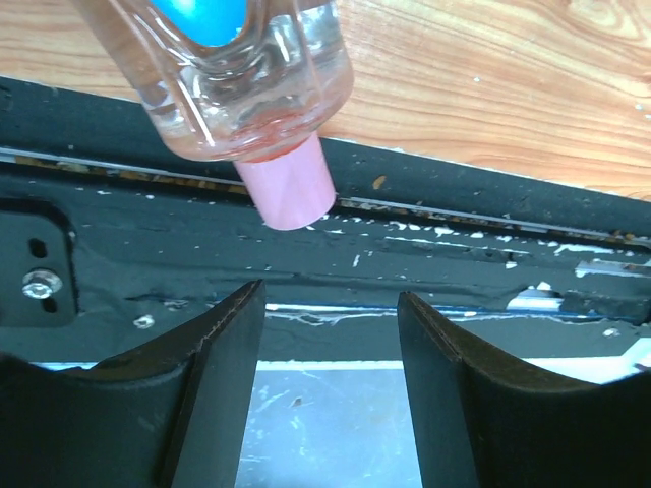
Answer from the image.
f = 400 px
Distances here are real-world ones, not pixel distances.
| dist pixel (x=571, y=108) to pixel (x=214, y=271) | 7 in |
| far object pixel (x=118, y=135) vs pixel (x=214, y=271) | pixel (x=214, y=271) |
| pixel (x=539, y=41) depth | 6 in |
| larger camera distance pixel (x=203, y=372) or pixel (x=571, y=108) | pixel (x=571, y=108) |
| pixel (x=66, y=436) depth estimate | 2 in |
| pixel (x=126, y=212) z-depth | 7 in |
